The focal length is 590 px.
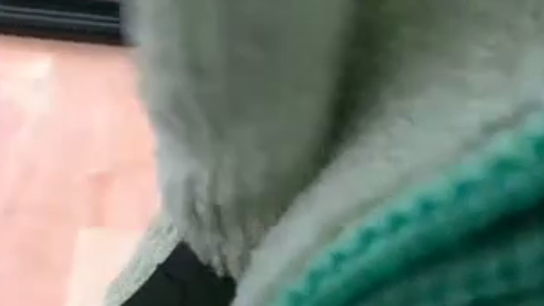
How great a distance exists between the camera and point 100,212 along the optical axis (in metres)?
0.381

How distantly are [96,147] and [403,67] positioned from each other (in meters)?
0.390

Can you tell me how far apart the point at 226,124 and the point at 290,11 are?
0.016m

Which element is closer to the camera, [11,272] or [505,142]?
[505,142]

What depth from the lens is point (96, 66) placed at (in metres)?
0.512

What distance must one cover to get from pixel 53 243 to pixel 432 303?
33.4cm

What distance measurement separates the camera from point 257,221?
0.080 m

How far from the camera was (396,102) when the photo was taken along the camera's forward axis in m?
0.068

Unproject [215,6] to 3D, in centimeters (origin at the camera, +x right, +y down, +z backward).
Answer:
(-0.7, -1.7, -6.7)

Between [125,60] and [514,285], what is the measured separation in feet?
1.672

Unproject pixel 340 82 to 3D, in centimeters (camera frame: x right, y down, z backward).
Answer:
(0.8, -0.9, -7.4)

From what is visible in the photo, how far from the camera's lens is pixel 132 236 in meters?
0.371

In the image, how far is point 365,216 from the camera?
6.0 cm

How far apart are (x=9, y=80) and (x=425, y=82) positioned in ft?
1.547

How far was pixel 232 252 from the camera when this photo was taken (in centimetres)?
8.1

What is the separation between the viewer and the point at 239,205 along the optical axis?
7.9 centimetres

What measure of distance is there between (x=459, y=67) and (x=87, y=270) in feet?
1.046

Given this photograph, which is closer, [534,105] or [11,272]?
[534,105]

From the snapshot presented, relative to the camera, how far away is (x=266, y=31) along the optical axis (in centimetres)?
6.9

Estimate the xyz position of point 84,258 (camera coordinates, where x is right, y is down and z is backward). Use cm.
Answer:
(-11.5, 6.4, -35.0)
